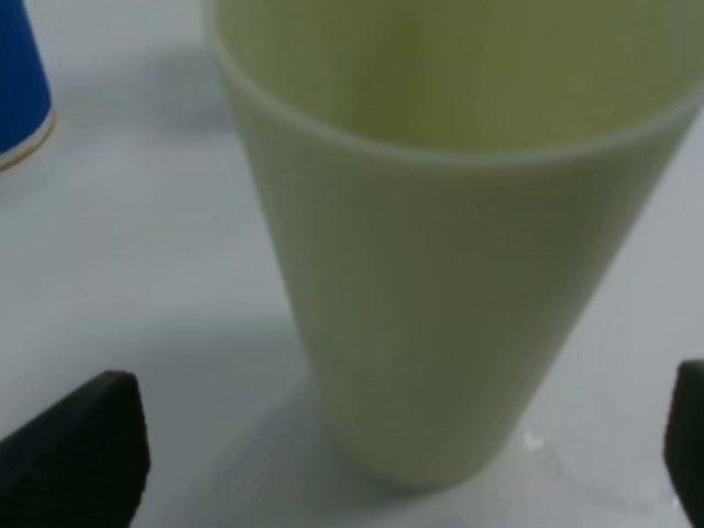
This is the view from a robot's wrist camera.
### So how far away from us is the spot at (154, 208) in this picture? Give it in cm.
27.7 cm

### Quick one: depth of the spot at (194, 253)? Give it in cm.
25.9 cm

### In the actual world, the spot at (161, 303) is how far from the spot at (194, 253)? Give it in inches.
1.0 in

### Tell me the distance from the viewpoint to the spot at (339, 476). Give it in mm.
198 mm

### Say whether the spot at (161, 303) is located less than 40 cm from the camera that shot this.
yes

